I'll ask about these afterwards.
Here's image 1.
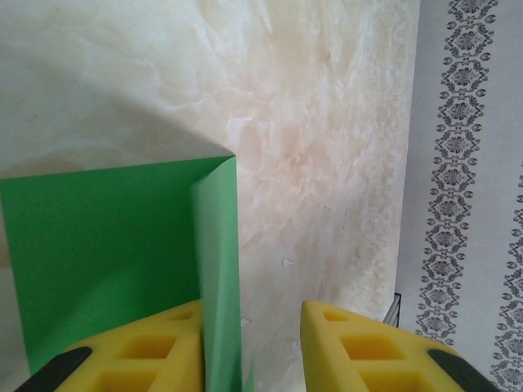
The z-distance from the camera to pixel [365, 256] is 0.397 metres.
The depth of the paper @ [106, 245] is 0.106 metres.
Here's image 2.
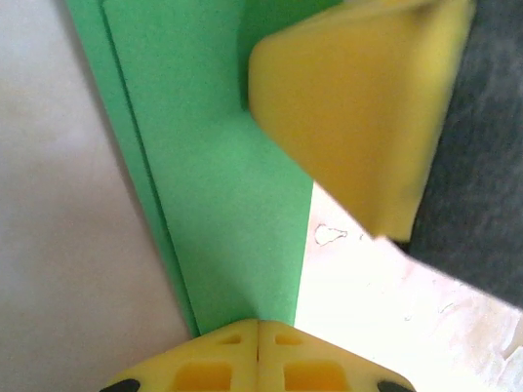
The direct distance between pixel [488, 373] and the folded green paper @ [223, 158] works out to 0.198 metres.
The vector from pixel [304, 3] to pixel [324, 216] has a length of 0.050 metres.
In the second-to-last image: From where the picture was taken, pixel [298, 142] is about 0.214 metres away.
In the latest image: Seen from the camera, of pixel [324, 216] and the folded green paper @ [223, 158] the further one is pixel [324, 216].
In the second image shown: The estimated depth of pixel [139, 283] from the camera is 0.074 metres.
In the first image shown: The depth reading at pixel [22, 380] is 0.089 metres.
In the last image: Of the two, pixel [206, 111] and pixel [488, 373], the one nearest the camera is pixel [206, 111].
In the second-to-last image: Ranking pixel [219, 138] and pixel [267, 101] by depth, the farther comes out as pixel [267, 101].
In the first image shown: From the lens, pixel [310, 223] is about 0.242 metres away.
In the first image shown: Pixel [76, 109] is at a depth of 0.093 metres.
